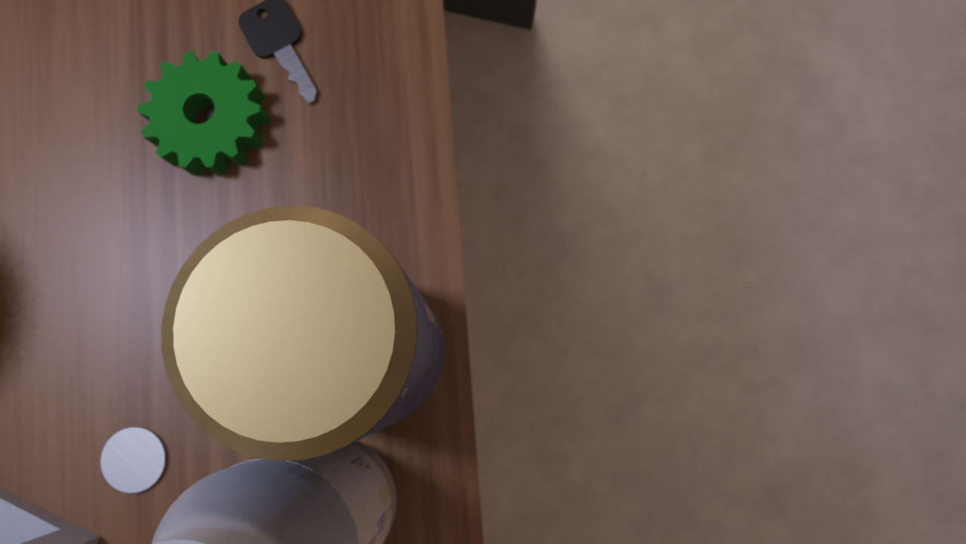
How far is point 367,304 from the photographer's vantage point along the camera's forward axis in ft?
0.545

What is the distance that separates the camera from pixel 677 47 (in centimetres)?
115.9

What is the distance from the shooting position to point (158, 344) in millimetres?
299

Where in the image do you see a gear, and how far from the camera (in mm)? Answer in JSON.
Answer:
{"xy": [184, 106], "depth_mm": 298}

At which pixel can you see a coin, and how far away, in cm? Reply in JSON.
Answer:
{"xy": [133, 459], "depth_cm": 29.1}

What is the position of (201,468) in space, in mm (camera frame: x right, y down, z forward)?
(-101, 71, 293)

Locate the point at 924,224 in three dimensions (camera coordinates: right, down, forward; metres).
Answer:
(0.610, -0.066, 1.126)

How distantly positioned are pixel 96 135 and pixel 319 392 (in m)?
0.199

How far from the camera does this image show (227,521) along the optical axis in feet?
0.545

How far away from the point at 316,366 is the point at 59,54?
22.2cm

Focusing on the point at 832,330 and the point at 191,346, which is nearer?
the point at 191,346

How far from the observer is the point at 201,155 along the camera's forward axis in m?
0.294

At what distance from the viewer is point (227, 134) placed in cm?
29.5

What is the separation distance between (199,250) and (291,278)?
21 mm

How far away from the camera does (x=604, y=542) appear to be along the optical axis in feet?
3.512

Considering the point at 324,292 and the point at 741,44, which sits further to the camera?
the point at 741,44

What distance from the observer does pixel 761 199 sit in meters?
1.130

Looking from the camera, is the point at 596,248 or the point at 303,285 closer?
the point at 303,285
